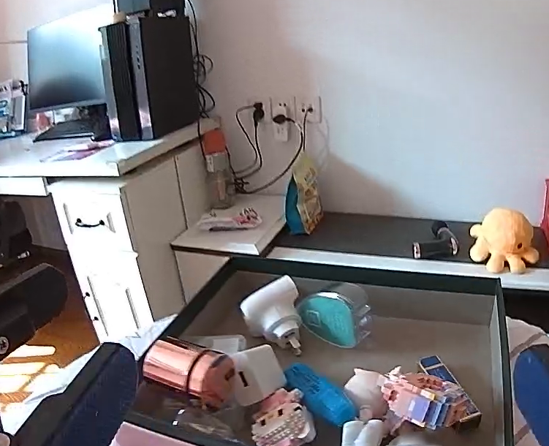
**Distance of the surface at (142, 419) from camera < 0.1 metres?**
No

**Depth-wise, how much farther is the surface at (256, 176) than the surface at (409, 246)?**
Around 0.32 metres, I think.

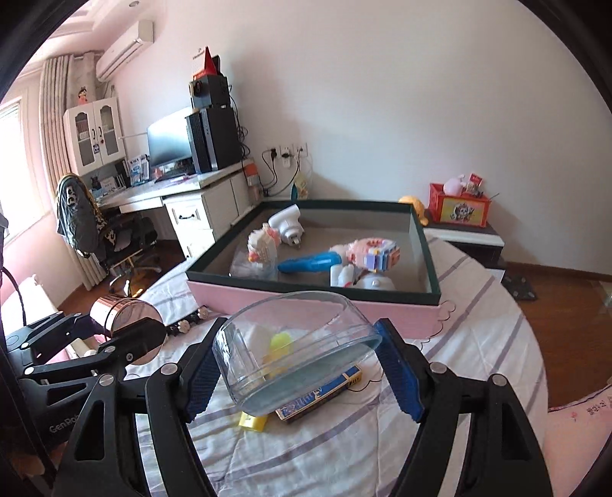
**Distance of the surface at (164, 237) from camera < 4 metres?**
Yes

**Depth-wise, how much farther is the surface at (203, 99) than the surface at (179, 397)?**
Around 0.94 metres, I think.

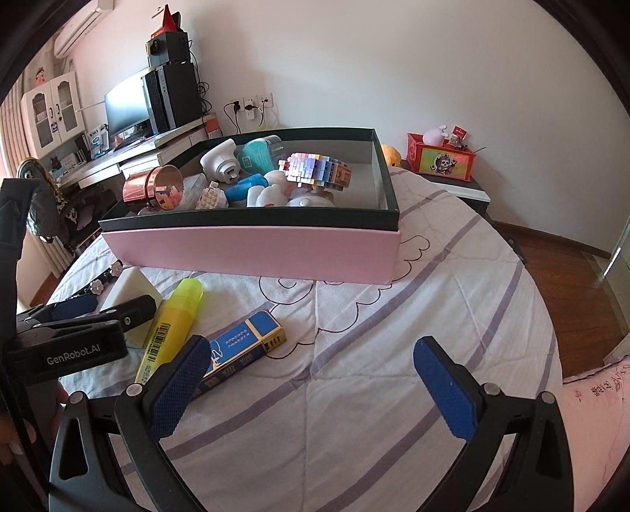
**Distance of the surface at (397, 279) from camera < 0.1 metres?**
No

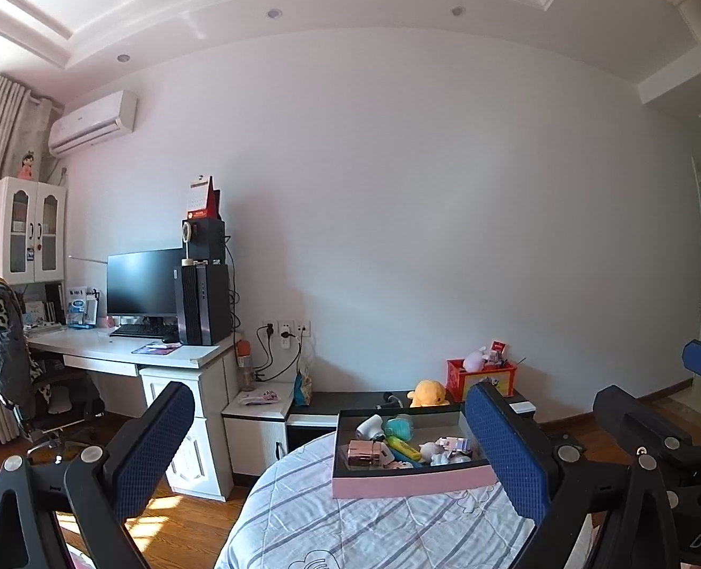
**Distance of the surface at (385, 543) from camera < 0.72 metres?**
Yes

